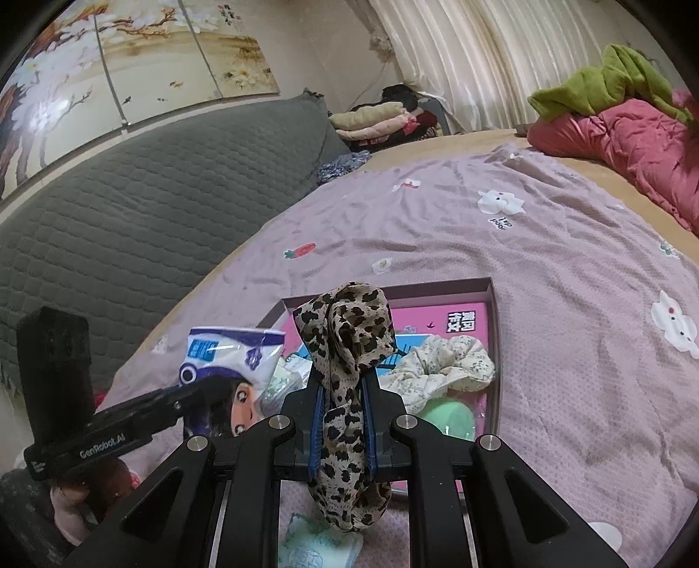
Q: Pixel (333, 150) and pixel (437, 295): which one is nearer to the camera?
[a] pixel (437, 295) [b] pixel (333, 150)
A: [a]
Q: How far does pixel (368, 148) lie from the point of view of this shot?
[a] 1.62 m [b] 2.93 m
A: [a]
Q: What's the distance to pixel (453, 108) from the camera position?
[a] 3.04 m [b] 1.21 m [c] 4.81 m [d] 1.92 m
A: [d]
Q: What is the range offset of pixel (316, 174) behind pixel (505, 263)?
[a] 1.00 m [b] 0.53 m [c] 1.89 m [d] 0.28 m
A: [a]
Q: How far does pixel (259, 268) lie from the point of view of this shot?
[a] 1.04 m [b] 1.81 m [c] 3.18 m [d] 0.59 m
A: [d]
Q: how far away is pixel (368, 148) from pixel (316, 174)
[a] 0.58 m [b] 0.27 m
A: [a]
